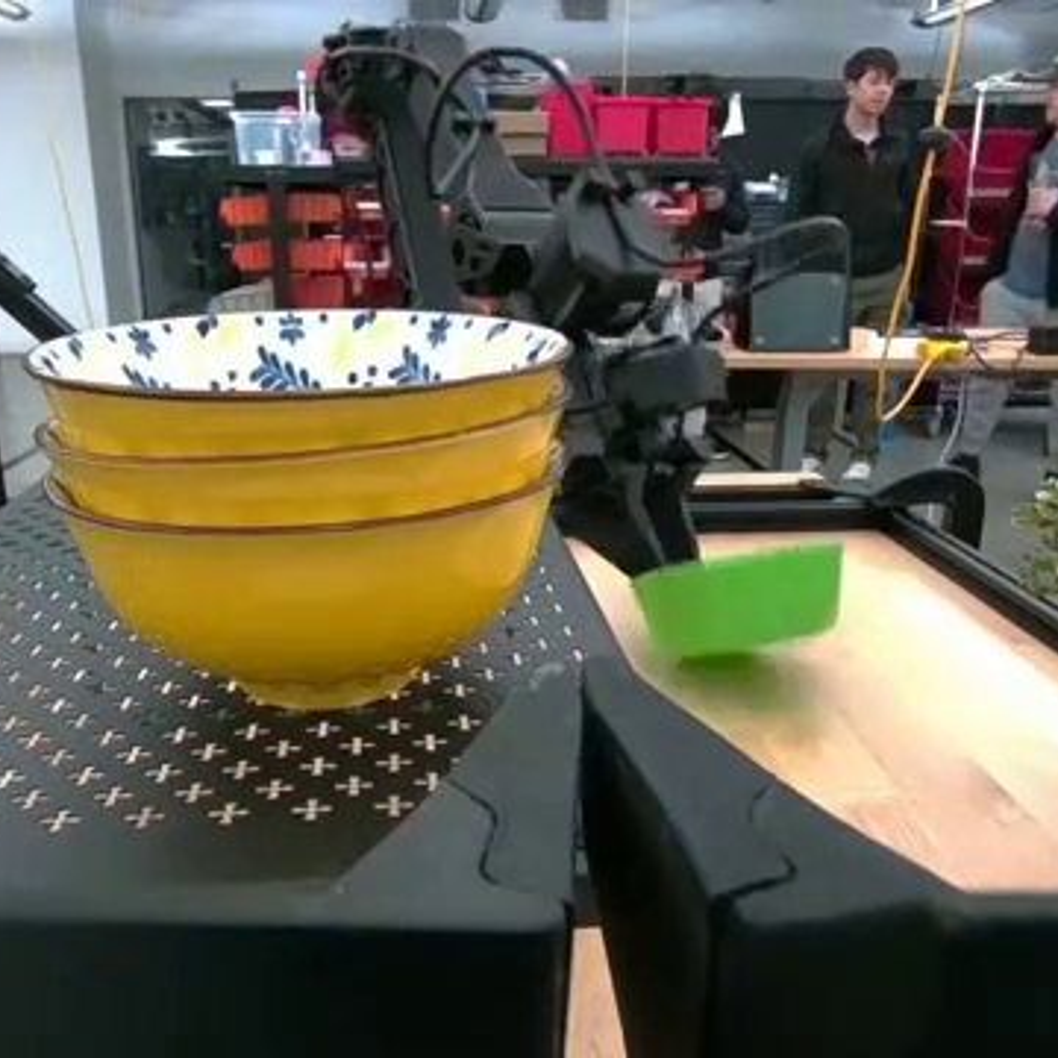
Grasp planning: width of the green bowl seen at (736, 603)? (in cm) Probably around 5.2 centimetres.
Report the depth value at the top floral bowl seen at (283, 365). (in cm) It's about 27.6 centimetres away.
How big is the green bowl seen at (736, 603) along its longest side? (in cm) I make the green bowl seen at (736, 603) about 10.6 centimetres.
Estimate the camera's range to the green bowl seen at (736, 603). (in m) It's about 0.511 metres away.
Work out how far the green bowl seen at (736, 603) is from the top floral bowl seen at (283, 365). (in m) Approximately 0.318 metres.
